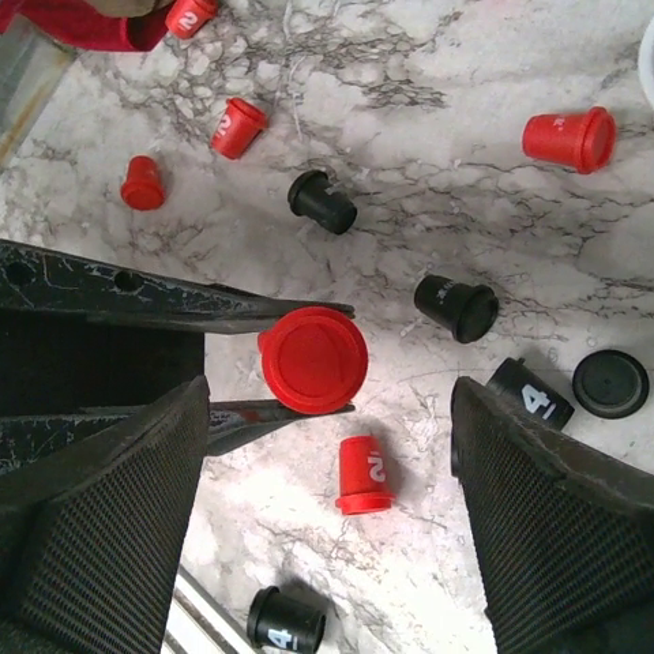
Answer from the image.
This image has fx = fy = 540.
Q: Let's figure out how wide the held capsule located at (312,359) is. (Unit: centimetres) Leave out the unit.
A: 3.6
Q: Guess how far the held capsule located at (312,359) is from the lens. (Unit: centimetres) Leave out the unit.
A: 18.0
